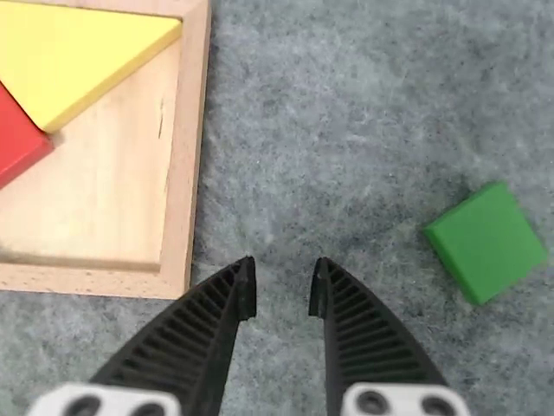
Prompt: To pick up the green square seen at (484, 241), how wide is it across? (Unit: millimetres)
Response: 38 mm

